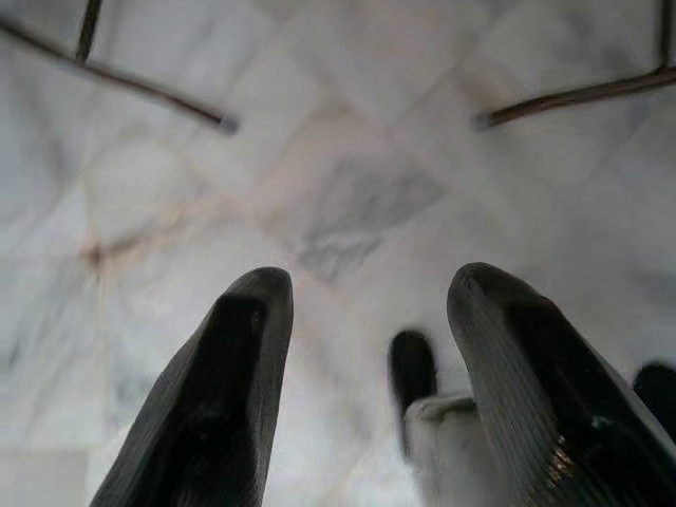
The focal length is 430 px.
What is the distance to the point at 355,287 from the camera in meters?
0.697

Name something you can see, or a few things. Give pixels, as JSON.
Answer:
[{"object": "marble floor", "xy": [349, 157]}]

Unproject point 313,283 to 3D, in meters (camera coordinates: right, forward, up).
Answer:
(-0.047, 0.706, -0.048)

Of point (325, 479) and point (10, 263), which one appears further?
point (10, 263)

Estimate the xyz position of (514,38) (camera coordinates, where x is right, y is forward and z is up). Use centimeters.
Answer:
(32.6, 81.1, 40.9)

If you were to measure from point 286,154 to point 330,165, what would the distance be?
0.081 m

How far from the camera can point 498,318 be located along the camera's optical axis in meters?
0.076

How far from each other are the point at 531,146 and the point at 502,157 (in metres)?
0.066

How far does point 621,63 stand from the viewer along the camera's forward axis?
2.645 feet

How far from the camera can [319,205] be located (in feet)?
2.395

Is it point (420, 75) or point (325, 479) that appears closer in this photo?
point (325, 479)

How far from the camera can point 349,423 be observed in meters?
0.667

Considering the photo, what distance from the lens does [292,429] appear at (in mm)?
676

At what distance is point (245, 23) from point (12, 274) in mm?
633

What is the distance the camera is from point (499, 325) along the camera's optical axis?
0.075m

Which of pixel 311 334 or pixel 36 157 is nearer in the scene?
pixel 311 334

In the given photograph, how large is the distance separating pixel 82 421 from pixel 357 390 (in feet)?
1.516

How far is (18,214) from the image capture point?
79.9cm
